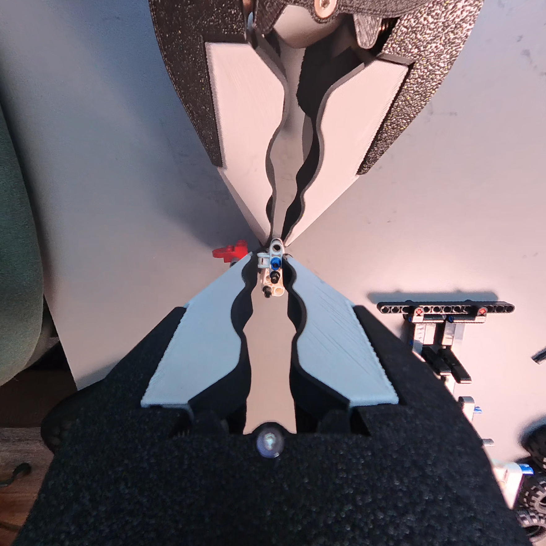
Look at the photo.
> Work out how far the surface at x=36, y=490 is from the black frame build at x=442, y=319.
roughly 85.4 inches
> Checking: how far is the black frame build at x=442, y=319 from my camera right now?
About 7.6 inches.
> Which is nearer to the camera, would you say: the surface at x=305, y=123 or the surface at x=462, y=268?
The surface at x=305, y=123, by the look of it.
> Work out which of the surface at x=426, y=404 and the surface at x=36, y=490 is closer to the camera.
The surface at x=426, y=404 is closer.
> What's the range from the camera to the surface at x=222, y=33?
2.9 inches.
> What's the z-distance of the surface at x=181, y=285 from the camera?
Its depth is about 7.9 inches.
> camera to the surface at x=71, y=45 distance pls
Close to 6.0 inches.
